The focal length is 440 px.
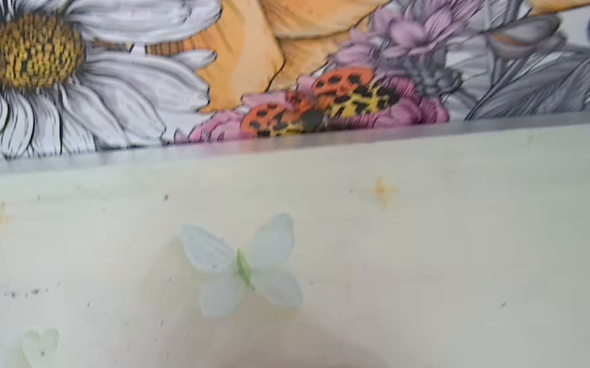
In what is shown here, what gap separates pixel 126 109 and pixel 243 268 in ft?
0.609

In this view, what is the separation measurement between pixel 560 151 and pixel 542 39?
0.336ft

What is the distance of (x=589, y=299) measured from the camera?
1.370 feet

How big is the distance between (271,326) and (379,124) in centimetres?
23.7

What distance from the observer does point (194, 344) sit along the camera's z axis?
363 mm

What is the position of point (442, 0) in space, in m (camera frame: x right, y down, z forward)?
(0.108, -0.135, 0.380)

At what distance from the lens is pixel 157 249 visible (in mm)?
398

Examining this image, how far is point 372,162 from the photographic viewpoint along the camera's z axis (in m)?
0.461

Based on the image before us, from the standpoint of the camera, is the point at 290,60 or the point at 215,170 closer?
the point at 290,60

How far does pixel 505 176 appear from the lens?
18.33 inches

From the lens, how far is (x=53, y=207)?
16.01 inches

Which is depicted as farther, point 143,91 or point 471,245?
point 471,245

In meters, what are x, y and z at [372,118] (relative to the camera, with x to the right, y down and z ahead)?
(0.072, -0.065, 0.495)

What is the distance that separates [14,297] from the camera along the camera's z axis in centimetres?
36.2

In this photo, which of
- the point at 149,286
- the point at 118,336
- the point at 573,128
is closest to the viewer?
the point at 118,336

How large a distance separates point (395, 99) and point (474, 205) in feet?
0.373

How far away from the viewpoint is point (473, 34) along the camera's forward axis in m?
0.418

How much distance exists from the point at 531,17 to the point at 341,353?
29.5cm

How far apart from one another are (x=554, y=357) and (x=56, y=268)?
15.89 inches

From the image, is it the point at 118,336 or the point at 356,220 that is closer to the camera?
the point at 118,336

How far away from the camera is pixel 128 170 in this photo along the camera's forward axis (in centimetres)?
43.5

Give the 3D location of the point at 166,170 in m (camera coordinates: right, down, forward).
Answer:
(-0.133, -0.012, 0.438)

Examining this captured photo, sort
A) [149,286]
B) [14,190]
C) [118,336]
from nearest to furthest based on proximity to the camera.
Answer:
[118,336], [149,286], [14,190]
